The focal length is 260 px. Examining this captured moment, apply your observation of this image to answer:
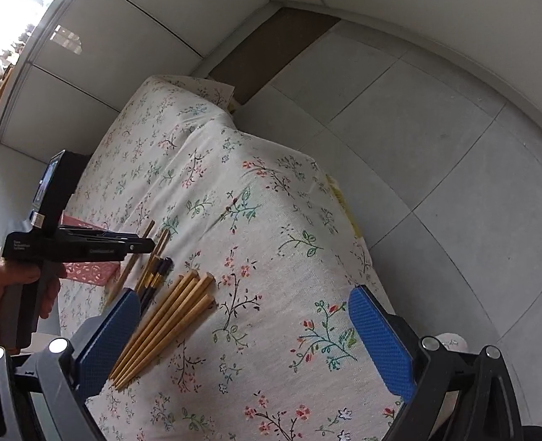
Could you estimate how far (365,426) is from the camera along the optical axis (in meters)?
0.11

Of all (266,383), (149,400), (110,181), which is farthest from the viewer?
(110,181)

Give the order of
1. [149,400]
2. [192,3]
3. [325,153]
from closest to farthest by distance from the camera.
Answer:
[149,400]
[325,153]
[192,3]

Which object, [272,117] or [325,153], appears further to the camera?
[272,117]

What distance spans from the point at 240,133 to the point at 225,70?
0.84 m

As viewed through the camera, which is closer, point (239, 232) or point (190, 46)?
point (239, 232)

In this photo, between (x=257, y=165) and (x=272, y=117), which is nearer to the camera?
(x=257, y=165)

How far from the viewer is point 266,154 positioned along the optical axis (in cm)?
25.9

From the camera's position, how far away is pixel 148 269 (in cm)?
26.7

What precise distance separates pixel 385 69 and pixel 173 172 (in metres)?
0.57

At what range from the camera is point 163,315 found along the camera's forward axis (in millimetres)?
237

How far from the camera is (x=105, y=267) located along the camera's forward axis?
317 millimetres

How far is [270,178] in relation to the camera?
0.23 meters

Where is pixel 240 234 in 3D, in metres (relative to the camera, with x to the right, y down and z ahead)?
(-0.025, 0.011, 0.212)

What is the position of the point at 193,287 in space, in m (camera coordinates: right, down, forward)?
(-0.070, 0.061, 0.222)

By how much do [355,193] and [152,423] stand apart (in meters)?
0.51

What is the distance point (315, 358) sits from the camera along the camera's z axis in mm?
146

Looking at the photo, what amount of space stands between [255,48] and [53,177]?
96.0 centimetres

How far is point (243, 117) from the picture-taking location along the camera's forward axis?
764 millimetres

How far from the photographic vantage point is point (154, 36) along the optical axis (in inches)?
28.47

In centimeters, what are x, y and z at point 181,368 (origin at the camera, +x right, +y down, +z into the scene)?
(-7.9, 13.9, 20.2)

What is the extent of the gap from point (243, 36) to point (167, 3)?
0.36 metres

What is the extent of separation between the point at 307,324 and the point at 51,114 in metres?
1.16
